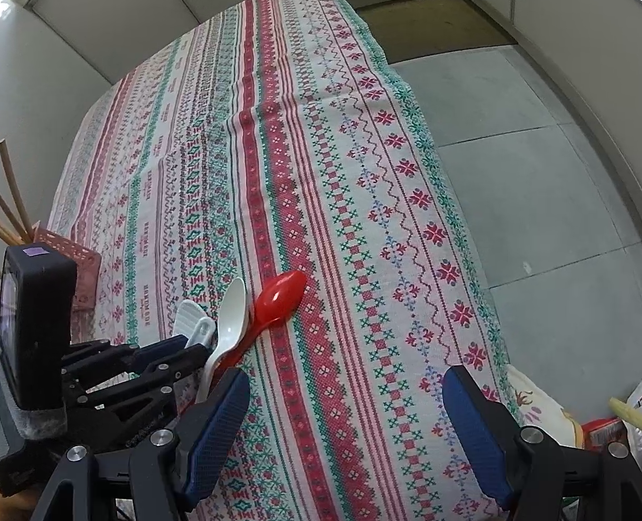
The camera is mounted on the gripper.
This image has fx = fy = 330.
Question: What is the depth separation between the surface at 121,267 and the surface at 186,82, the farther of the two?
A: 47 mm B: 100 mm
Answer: B: 100 mm

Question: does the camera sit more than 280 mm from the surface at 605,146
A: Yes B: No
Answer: A: Yes

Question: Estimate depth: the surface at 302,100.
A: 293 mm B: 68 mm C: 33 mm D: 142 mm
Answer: A: 293 mm

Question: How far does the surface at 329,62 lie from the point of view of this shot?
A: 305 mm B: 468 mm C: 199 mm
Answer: A: 305 mm

